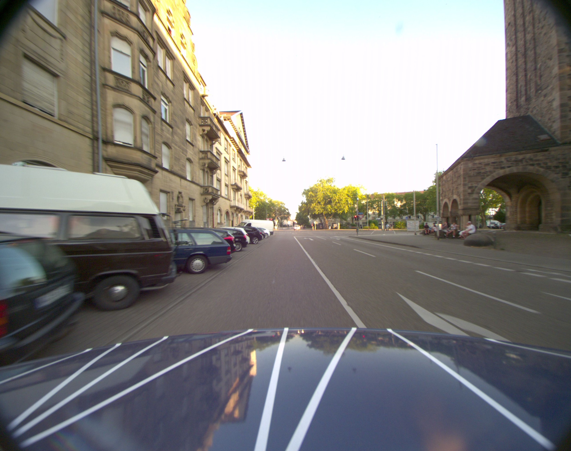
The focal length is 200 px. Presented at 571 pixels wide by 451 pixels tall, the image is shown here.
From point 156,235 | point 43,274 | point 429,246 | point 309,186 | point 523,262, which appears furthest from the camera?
point 309,186

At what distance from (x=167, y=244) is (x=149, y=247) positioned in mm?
854

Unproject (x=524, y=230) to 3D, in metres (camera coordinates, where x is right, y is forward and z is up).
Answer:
(21.90, 18.45, -0.24)

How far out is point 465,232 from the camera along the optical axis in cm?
1589

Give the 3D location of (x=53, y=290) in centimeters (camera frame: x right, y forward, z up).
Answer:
(-271, 233, -73)

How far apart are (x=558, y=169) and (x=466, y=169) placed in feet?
17.0

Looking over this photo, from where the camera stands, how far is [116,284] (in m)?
3.86

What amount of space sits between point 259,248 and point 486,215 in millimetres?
73008

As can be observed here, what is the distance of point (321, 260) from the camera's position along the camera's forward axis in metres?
9.32

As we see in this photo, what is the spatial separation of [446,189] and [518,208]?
593cm

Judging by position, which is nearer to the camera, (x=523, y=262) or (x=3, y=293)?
(x=3, y=293)

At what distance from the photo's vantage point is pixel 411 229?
131 feet

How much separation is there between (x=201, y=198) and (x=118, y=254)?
1863 cm

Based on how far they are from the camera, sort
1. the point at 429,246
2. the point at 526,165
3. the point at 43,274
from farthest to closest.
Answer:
the point at 526,165 > the point at 429,246 > the point at 43,274

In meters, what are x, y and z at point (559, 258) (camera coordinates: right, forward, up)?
(11.52, 8.46, -1.31)

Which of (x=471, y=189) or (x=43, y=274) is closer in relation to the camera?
(x=43, y=274)

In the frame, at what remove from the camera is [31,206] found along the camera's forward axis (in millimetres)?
3156

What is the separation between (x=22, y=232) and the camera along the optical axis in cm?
321

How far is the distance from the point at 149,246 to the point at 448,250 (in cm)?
1462

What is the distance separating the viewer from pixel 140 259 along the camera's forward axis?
3673 mm

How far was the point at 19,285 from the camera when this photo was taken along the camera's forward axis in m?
1.94

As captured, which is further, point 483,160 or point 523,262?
point 483,160

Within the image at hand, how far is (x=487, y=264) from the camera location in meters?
8.08
